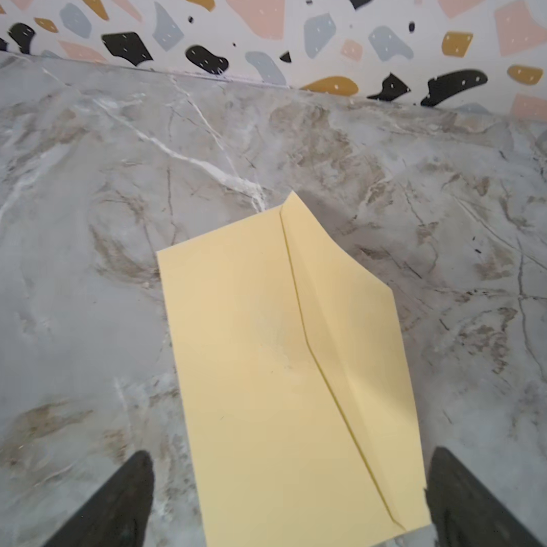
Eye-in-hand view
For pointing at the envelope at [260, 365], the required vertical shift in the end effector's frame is down.
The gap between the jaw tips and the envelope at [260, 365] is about 14.2 centimeters.
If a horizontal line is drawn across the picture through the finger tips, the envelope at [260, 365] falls above it.
